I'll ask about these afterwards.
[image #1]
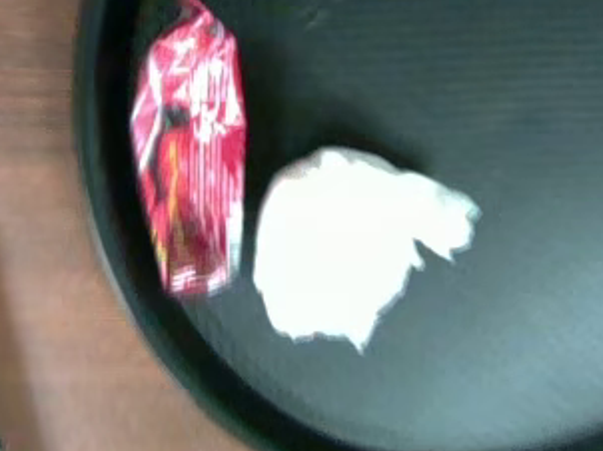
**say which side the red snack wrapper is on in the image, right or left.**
left

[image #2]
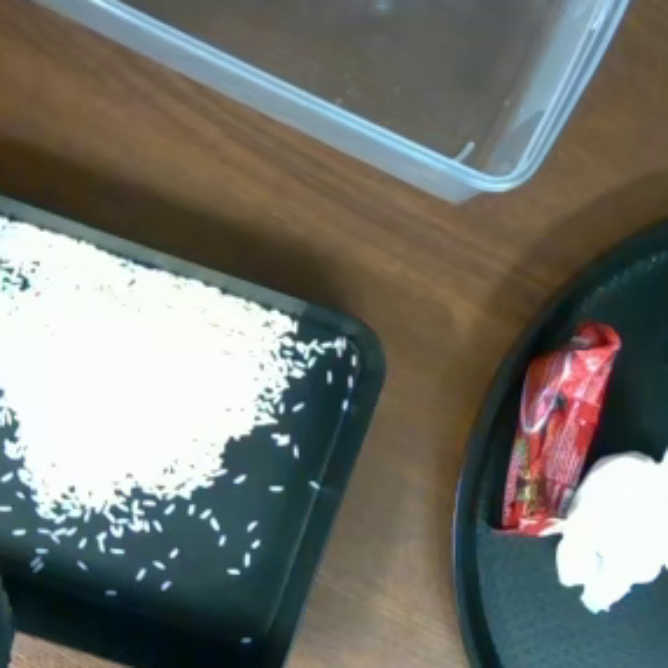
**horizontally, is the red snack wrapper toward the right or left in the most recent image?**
right

